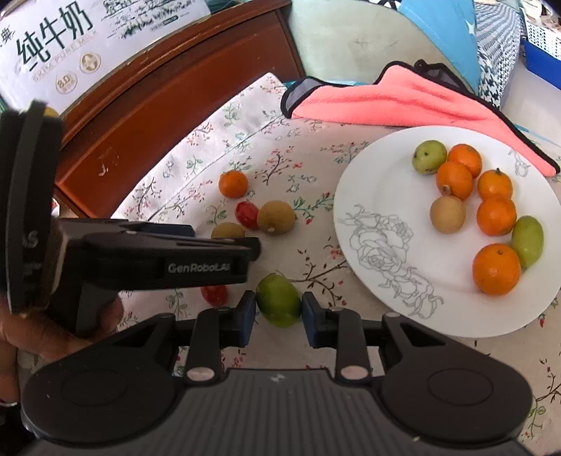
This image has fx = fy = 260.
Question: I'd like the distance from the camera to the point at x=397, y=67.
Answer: 24.2 centimeters

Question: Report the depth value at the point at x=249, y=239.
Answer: 18.4 centimeters

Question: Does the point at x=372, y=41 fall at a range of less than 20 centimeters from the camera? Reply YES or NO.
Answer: NO

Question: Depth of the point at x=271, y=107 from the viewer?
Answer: 35.9 centimeters

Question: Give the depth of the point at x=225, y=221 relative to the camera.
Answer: 24.8 centimeters

